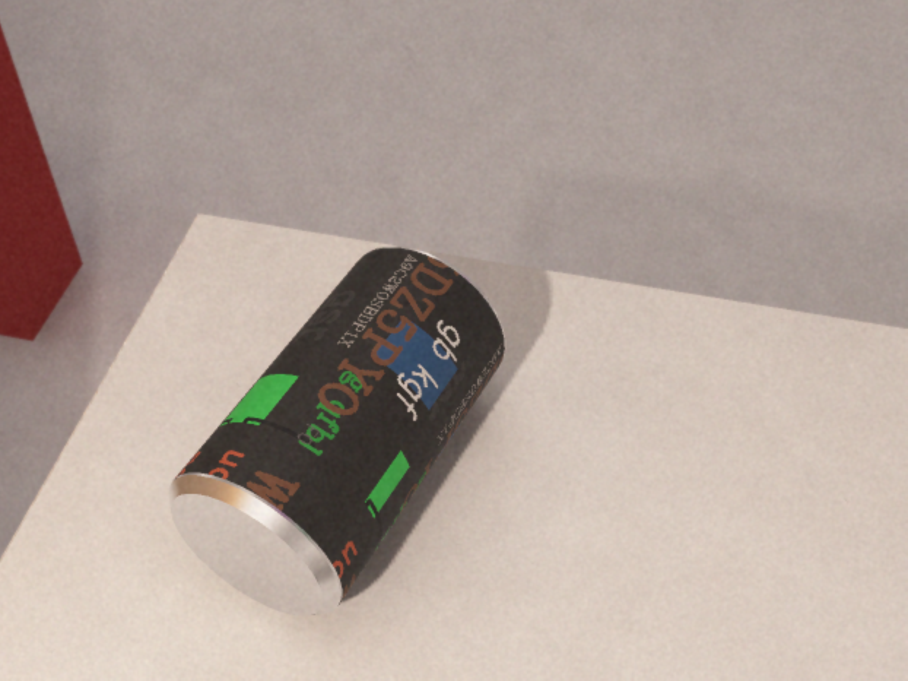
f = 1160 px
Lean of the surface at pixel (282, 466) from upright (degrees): 77
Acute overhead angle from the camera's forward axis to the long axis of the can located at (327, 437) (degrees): 29
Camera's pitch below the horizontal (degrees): 48
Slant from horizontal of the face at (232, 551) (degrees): 90
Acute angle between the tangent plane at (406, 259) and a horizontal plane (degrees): 8
